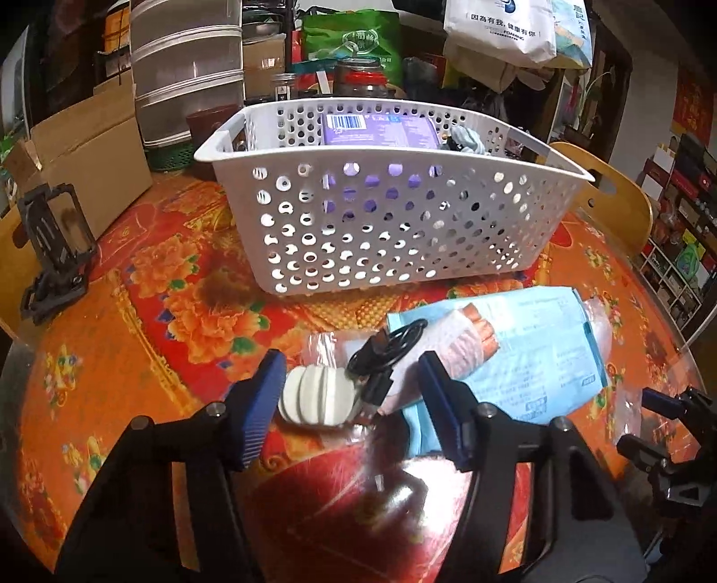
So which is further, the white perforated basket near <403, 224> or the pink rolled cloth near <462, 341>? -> The white perforated basket.
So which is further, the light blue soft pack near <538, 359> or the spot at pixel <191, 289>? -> The spot at pixel <191, 289>.
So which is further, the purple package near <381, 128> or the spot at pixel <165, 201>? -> The spot at pixel <165, 201>.
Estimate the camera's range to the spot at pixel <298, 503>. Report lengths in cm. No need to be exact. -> Approx. 11 centimeters.
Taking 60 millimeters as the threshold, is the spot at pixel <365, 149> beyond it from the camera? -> Yes.
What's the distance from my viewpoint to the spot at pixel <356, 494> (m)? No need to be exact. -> Approx. 0.12 meters.
